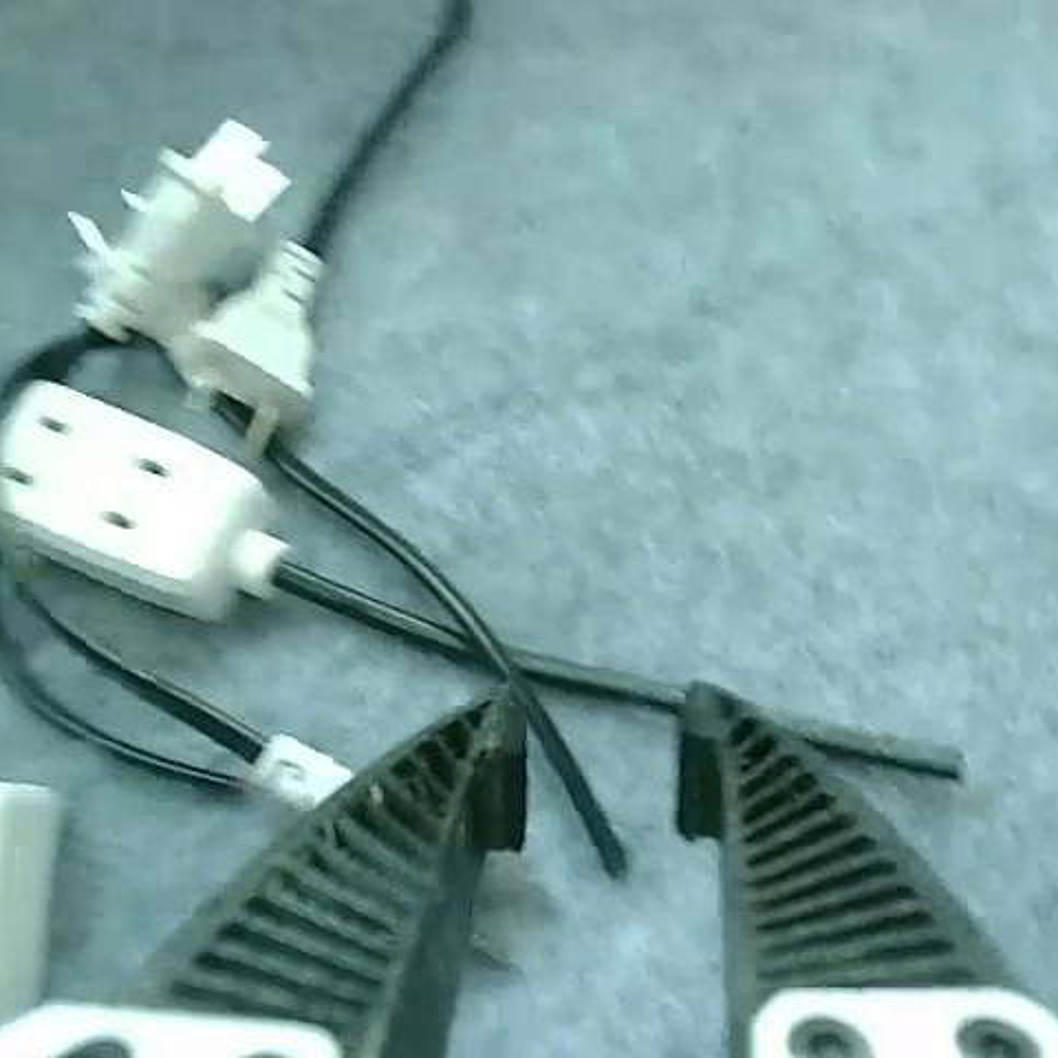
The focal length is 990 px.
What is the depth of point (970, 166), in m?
0.229
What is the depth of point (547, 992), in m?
0.167
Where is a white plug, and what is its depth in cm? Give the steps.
Position in the image: (117, 497)
Opposite edges: (103, 581), (170, 432)
Apparent size = sqrt((170 - 103)**2 + (581 - 432)**2) = 163 px
Physical size ~ 3.0 cm
Distance from the camera = focal length * physical size / apparent size = 990 * 3.0 / 163 = 18.2 cm
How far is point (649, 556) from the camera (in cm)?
19.6
